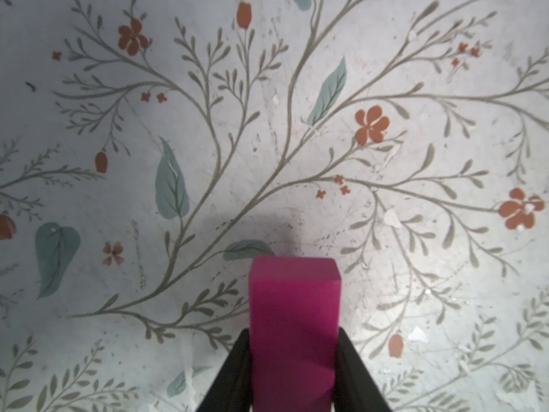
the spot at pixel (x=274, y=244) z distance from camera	4.4 in.
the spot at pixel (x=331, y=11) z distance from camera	3.9 in.
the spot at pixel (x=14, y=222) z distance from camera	4.6 in.
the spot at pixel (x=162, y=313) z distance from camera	4.6 in.
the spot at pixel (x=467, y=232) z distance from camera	4.1 in.
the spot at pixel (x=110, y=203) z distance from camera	4.5 in.
